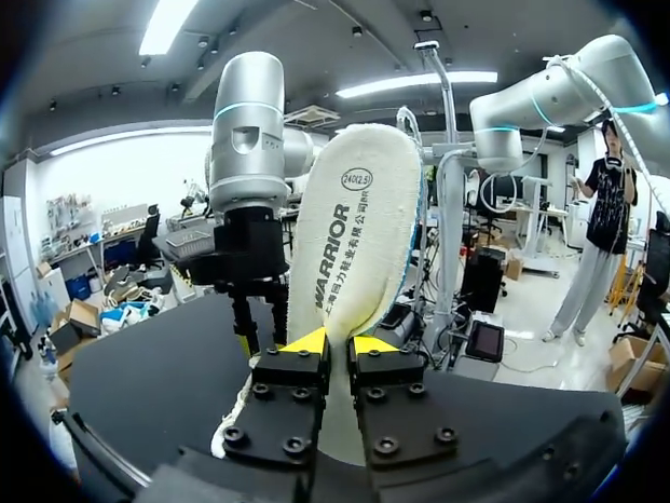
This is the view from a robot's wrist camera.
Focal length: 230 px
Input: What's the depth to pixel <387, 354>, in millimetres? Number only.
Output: 83
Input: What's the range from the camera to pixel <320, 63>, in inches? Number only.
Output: 119
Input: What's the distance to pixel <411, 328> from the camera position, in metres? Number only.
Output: 1.22
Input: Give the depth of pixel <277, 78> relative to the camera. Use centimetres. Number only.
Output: 24
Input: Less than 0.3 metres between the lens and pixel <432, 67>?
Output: No.
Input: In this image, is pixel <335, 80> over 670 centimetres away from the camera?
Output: No.
